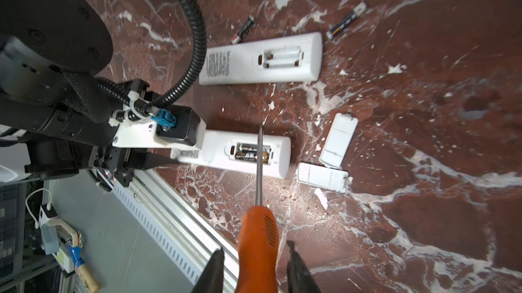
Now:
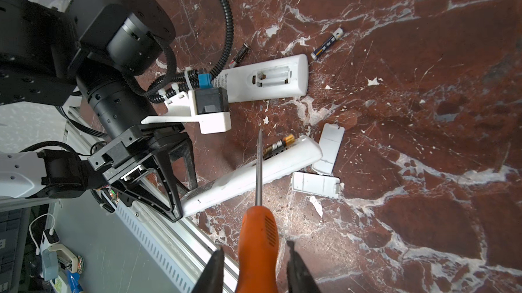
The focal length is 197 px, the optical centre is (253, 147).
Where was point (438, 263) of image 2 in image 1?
[442, 262]
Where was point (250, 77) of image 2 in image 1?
[256, 57]
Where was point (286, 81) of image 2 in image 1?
[296, 64]
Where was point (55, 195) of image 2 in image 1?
[46, 178]
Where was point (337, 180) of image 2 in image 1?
[346, 174]
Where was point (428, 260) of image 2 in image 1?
[433, 258]
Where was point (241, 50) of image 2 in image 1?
[246, 23]
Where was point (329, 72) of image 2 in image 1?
[346, 55]
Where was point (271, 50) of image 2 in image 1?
[280, 25]
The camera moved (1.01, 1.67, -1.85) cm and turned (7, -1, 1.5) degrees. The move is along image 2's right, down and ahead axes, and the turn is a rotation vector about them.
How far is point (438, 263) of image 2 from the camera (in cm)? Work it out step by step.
In image 1: (442, 262)
Lens distortion: small, but non-square pixels can throw off triangulation
Depth by eye ~ 20.4 cm
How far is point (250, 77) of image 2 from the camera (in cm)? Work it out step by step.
In image 1: (256, 57)
Lens distortion: small
Without the rotation = (256, 57) rotated by (-7, 1, -1.5) degrees = (257, 85)
Disparity in y = 85 - 77 = 8 px, too small to triangulate
Depth by eye ~ 28.7 cm
